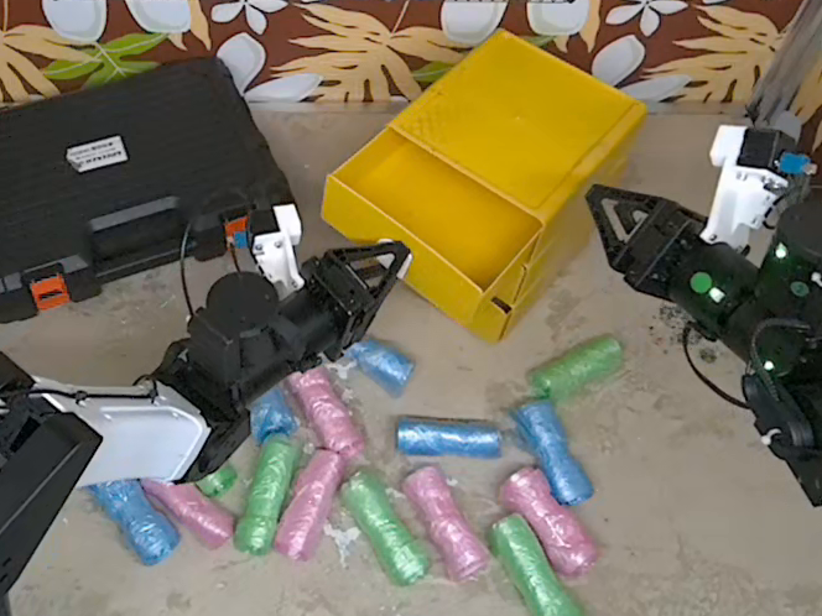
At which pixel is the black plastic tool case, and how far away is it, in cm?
(63, 197), 105.7 cm
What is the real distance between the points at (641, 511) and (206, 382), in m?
0.474
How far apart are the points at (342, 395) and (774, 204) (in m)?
0.474
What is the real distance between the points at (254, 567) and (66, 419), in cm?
42.1
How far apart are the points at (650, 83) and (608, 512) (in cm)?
61.2
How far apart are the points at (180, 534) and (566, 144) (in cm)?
53.5
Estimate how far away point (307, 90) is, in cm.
126.3
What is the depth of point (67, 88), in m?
1.242
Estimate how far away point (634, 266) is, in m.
0.665
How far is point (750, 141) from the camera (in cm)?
66.2
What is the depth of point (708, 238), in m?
0.666
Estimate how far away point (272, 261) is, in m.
0.827
